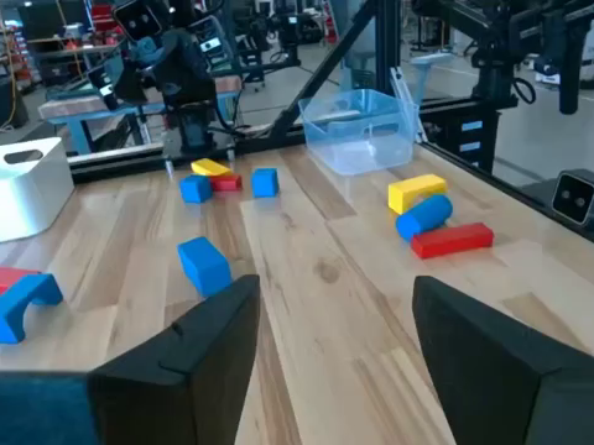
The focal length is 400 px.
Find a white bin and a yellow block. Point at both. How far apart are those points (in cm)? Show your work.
White bin: at (0, 205), depth ~ 48.6 cm
Yellow block: at (423, 186), depth ~ 46.3 cm
Offset in the image plane ~ 51.1 cm
Depth offset = 48.6 - 46.3 = 2.3 cm
Total distance = sqrt(offset in the image plane**2 + depth offset**2) = sqrt(51.1**2 + 2.3**2) = 51.2 cm
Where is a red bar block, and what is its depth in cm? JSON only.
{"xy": [225, 183], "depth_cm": 58.8}
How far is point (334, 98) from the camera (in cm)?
71.6
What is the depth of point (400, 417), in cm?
24.7
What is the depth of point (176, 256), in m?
0.438
